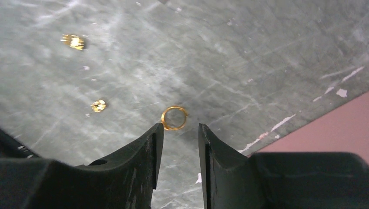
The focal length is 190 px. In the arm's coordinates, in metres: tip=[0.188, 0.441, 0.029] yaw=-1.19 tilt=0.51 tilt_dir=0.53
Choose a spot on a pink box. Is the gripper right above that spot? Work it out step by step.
Pink box: at (330, 130)
Where the gripper would land: (183, 116)
Offset right in the picture ≈ 0.127 m
Offset up in the picture ≈ -0.009 m
Picture right, in the arm's axes = (cos(yaw), sin(yaw)) = (cos(-1.19), sin(-1.19)) = (0.372, -0.928)
Picture up, in the arm's axes = (-sin(yaw), cos(yaw)) = (0.928, 0.372)
Move = offset right × picture right + offset up × picture up = 0.127 × (0.372, -0.928) + (-0.009) × (0.928, 0.372) = (0.039, -0.121) m
New position = tip + move = (0.188, 0.441) + (0.039, -0.121) = (0.227, 0.320) m
Length of the move = √(0.039² + (-0.121)²) = 0.127 m
Lined up (within 0.02 m)? 0.127 ≥ 0.02, so no
